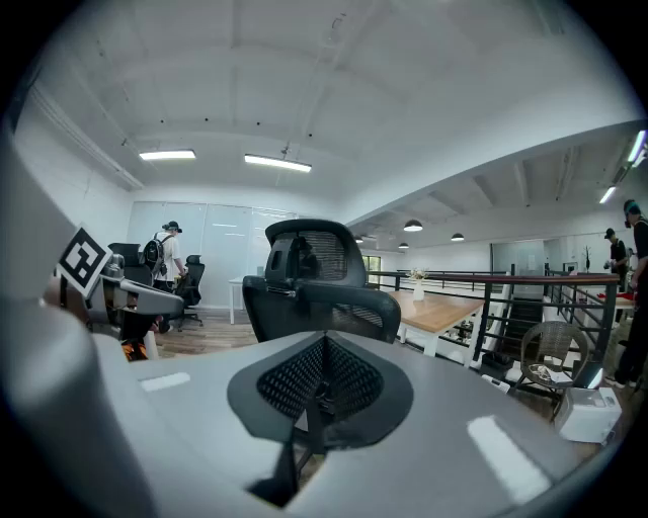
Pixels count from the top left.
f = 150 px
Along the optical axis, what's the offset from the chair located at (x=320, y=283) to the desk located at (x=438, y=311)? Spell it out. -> fifty-eight centimetres
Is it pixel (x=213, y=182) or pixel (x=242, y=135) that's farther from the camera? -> pixel (x=213, y=182)
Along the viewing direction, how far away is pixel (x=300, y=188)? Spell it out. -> three hundred eighty centimetres
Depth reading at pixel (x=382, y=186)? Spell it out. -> two hundred fifty centimetres
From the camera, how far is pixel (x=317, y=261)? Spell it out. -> thirty-nine centimetres
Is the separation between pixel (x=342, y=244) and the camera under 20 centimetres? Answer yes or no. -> no
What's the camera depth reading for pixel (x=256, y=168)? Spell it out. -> three hundred twenty-three centimetres
